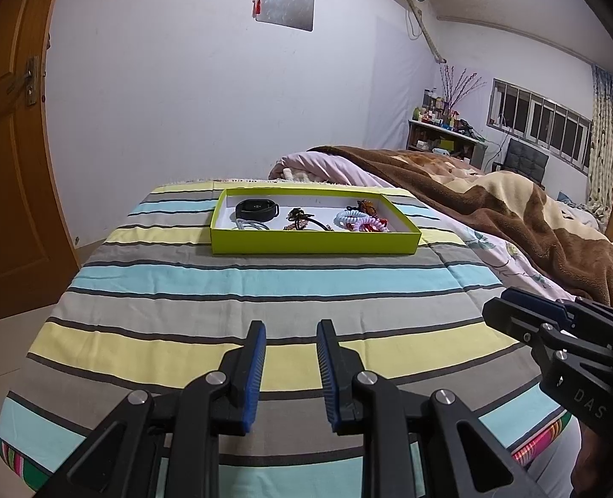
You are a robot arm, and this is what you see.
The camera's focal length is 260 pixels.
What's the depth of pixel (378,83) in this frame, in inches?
68.6 inches
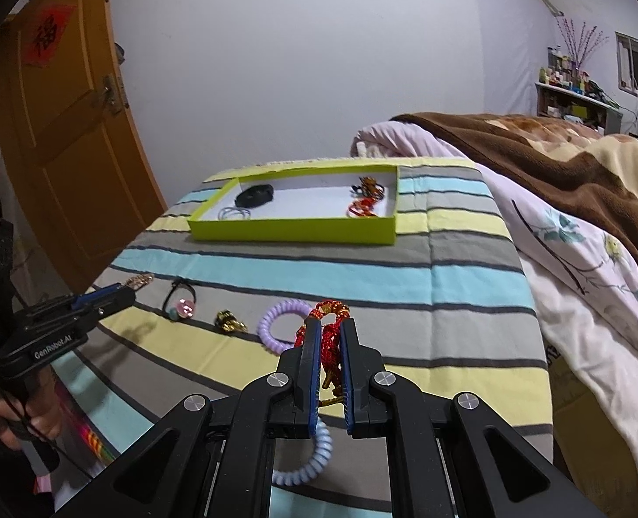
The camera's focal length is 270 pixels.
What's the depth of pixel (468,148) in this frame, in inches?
21.2 inches
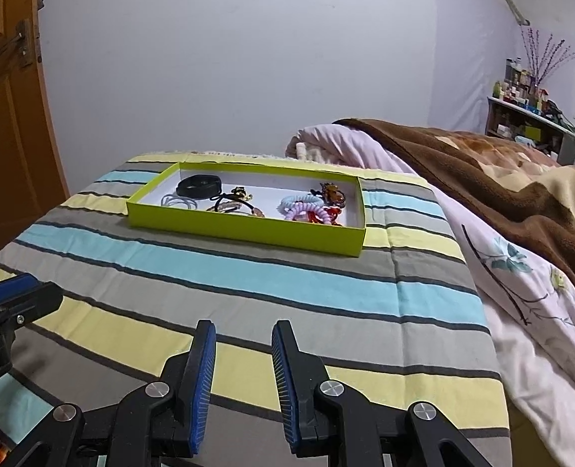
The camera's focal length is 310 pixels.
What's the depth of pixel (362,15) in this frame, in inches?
50.4 inches
